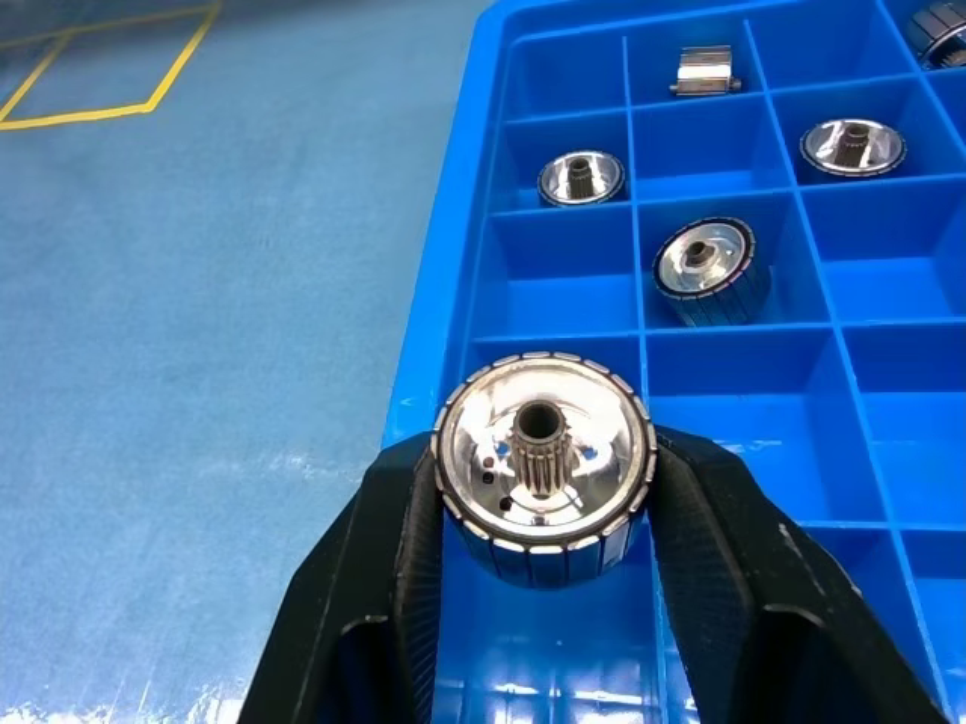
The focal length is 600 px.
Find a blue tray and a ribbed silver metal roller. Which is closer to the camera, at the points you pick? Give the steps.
Blue tray: pixel (836, 392), depth ~ 16.5 cm
Ribbed silver metal roller: pixel (545, 444), depth ~ 9.0 cm
Depths: 9.0 < 16.5
Closer to the camera: ribbed silver metal roller
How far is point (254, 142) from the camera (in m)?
0.385
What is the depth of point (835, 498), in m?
0.166
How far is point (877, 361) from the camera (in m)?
0.177
